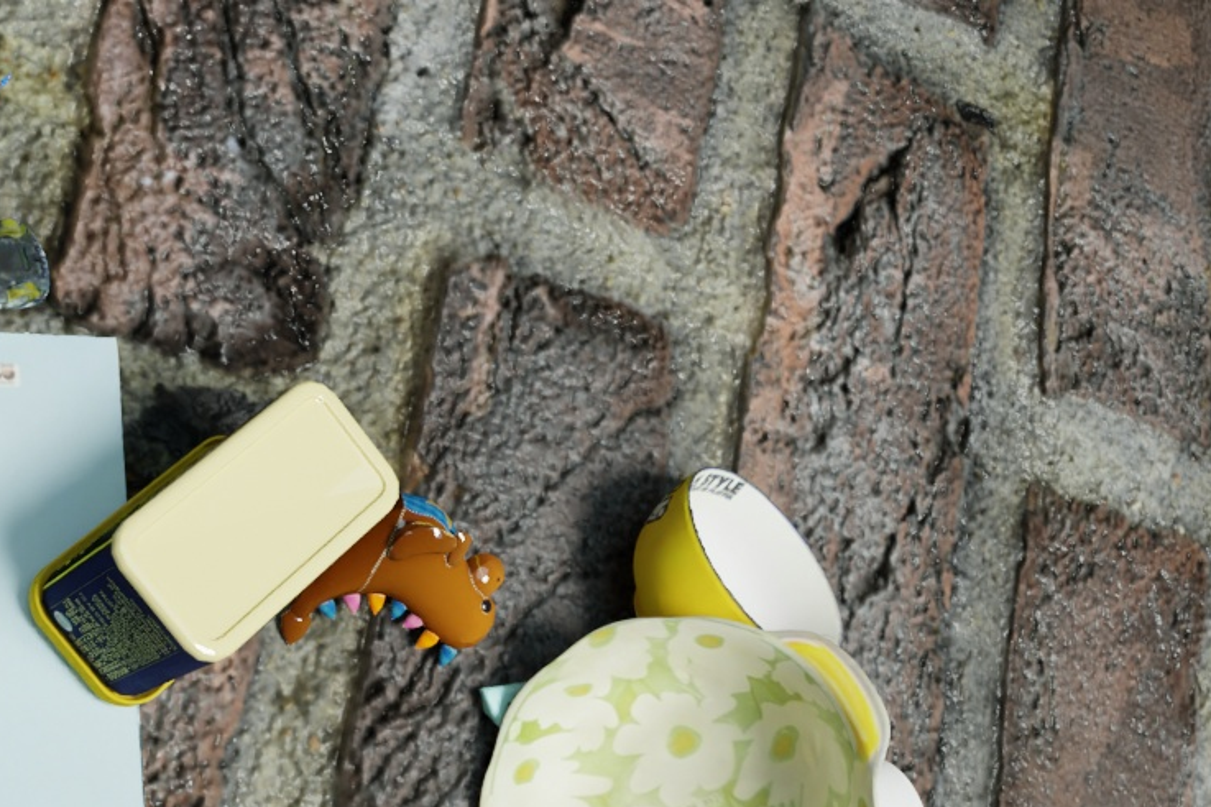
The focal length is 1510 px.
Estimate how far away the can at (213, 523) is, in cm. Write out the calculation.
Edge pixels: (69, 667), (362, 430)
True span ≈ 16.4 cm
Apparent span = √((362 − 69)² + (667 − 430)²) = 377 px
Distance = focal length × true span / apparent span = 1510 × 16.4 / 377 = 65.7 cm
